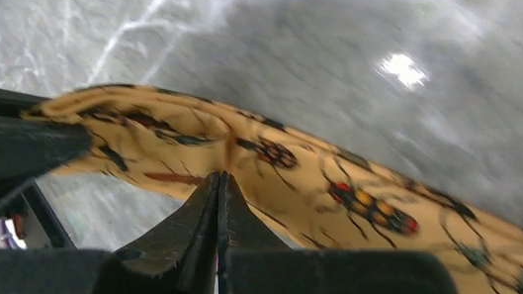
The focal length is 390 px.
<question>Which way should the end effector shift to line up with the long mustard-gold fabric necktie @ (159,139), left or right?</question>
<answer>Left</answer>
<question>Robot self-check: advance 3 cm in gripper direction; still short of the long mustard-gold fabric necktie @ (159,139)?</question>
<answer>Nope</answer>
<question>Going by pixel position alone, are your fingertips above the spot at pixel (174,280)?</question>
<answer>Yep</answer>
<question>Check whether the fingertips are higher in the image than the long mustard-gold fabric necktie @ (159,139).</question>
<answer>Nope</answer>
